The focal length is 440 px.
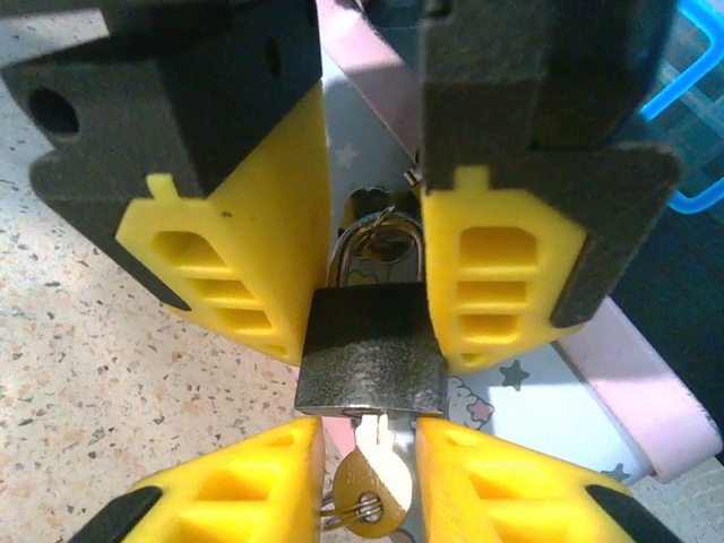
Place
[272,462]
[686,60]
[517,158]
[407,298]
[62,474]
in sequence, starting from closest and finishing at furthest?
[517,158] → [272,462] → [407,298] → [62,474] → [686,60]

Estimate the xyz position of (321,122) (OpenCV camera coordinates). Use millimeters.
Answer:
(-9, -34, 98)

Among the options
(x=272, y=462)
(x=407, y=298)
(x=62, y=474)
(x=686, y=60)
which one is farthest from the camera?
(x=686, y=60)

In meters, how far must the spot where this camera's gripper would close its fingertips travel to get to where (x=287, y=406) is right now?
0.092

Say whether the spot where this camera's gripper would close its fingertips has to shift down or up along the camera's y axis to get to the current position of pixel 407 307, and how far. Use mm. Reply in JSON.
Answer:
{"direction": "up", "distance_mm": 28}

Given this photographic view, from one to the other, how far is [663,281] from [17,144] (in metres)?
0.612

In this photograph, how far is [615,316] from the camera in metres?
0.096

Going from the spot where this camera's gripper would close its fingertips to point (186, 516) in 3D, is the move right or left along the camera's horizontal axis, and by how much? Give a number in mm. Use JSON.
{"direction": "left", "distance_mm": 25}

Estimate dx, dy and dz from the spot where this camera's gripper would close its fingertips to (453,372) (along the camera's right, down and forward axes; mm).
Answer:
(18, -14, 3)

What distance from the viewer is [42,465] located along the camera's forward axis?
11.6 cm

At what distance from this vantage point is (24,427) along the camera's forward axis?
0.118 metres

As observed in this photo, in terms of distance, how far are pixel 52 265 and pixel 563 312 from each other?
0.163 metres

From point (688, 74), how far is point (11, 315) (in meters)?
0.624

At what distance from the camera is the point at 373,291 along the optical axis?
97mm

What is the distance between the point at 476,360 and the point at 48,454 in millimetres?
116

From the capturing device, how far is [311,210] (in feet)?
0.314

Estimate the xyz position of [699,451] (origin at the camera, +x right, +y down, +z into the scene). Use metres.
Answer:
(0.070, 0.037, 0.092)

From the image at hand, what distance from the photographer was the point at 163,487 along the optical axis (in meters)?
0.064

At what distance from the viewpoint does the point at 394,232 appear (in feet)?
0.361

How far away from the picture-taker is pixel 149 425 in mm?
139

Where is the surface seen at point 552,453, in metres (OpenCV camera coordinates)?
(0.044, 0.041, 0.102)

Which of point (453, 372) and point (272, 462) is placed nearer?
point (272, 462)

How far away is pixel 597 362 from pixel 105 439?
135 millimetres

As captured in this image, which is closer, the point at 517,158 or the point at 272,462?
the point at 517,158

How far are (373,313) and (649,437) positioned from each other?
6.5cm

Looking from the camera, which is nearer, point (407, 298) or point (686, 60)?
point (407, 298)

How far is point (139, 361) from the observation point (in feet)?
0.493
